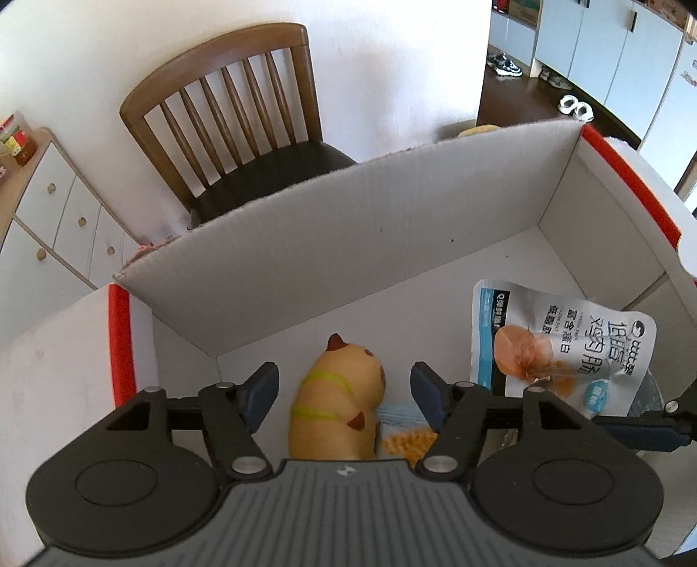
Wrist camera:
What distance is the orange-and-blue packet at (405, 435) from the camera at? ~16.2 cm
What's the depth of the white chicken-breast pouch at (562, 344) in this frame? ~13.7 cm
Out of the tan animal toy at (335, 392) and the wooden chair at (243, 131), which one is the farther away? the wooden chair
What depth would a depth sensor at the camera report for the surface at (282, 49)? ~60.0 cm
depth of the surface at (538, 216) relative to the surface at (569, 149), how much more ~6.4 cm
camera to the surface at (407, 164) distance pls ~13.4 cm
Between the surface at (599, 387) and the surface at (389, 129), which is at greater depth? the surface at (389, 129)
